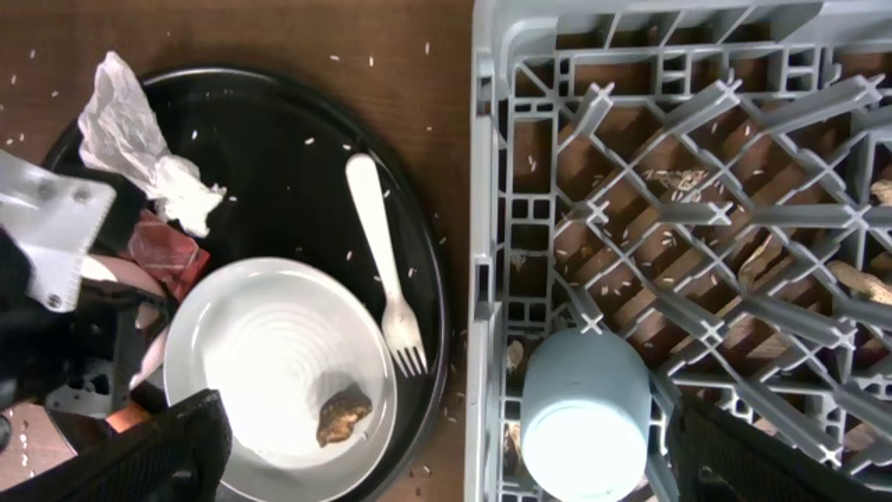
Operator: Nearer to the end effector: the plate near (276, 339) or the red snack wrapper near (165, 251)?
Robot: The plate
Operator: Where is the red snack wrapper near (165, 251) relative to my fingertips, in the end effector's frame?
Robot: Left by 21.7 centimetres, down by 7.5 centimetres and forward by 24.3 centimetres
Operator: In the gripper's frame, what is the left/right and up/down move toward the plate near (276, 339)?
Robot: Left by 12.8 centimetres and down by 13.4 centimetres
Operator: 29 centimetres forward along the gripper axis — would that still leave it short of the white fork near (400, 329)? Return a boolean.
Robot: False
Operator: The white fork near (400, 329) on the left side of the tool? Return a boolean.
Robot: True
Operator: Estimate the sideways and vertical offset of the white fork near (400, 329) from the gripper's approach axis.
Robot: Left by 3.0 centimetres and down by 10.8 centimetres
